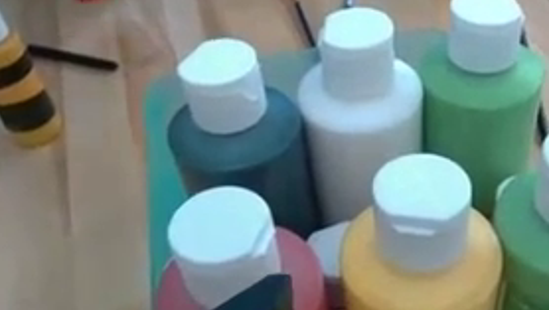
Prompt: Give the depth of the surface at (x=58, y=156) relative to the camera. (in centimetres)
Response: 46.3

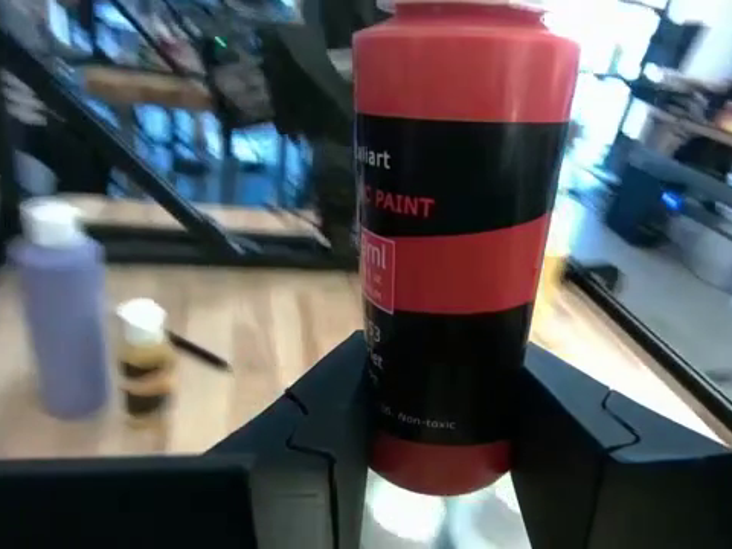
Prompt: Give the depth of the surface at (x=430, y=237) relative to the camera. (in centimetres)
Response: 7.2

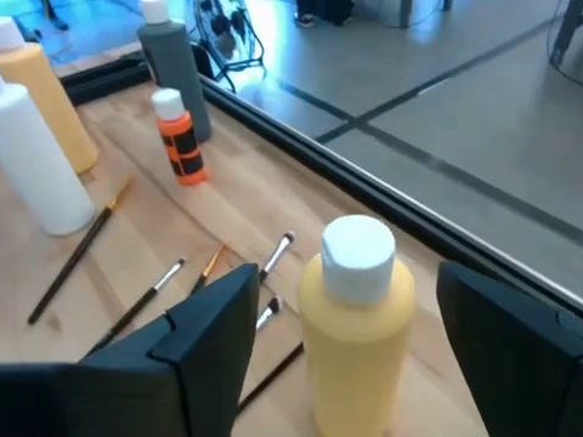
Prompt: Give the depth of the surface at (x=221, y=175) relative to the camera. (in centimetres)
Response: 44.8

